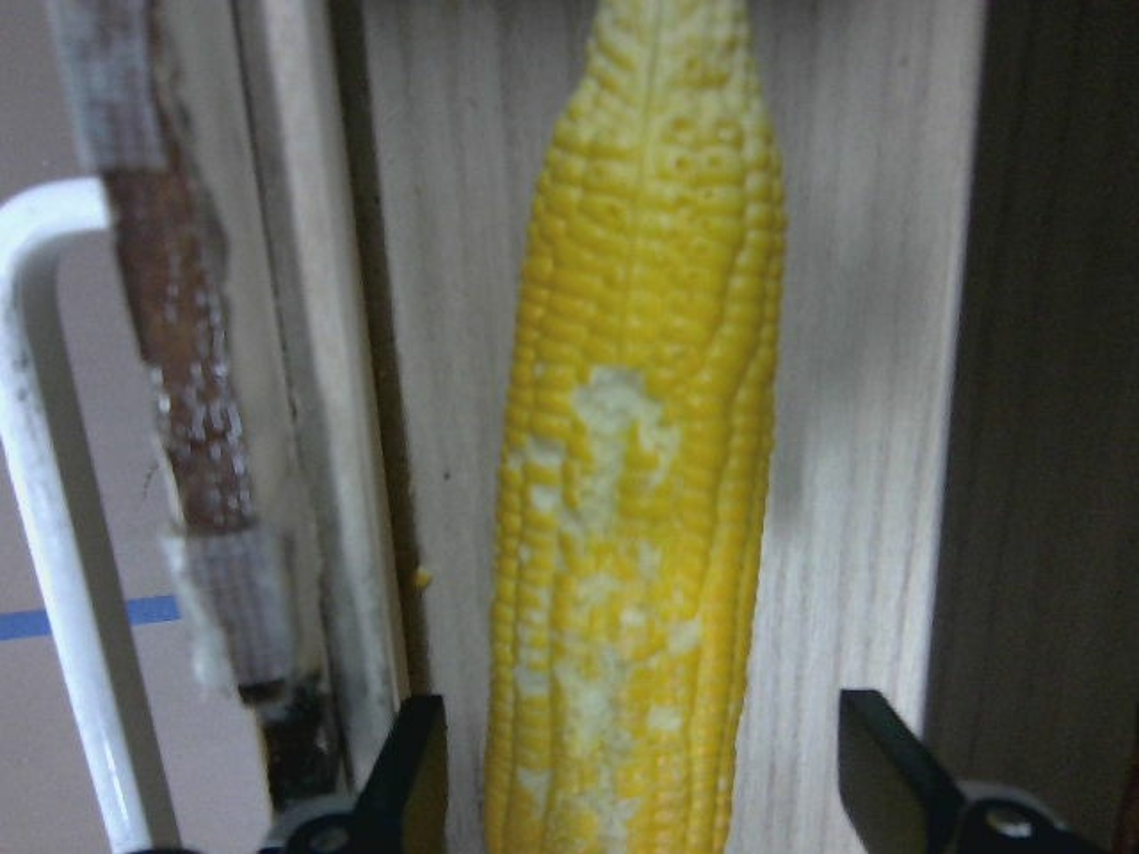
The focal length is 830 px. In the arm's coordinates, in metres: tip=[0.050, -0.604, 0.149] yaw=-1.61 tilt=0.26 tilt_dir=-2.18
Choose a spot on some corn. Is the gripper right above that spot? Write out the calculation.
Corn: pixel (638, 408)
Going straight down, the gripper lands at: (638, 726)
Offset right in the picture ≈ -0.004 m
Offset up in the picture ≈ 0.067 m
Picture right, in the arm's axes = (cos(yaw), sin(yaw)) = (cos(-1.61), sin(-1.61)) = (-0.039, -0.999)
Picture up, in the arm's axes = (-sin(yaw), cos(yaw)) = (0.999, -0.039)
Move = offset right × picture right + offset up × picture up = -0.004 × (-0.039, -0.999) + 0.067 × (0.999, -0.039) = (0.067, 0.001) m
Target = tip + move = (0.050, -0.604) + (0.067, 0.001) = (0.117, -0.603) m
Distance to move = √(0.067² + 0.001²) = 0.067 m
Lined up (within 0.02 m)? 0.067 ≥ 0.02, so no
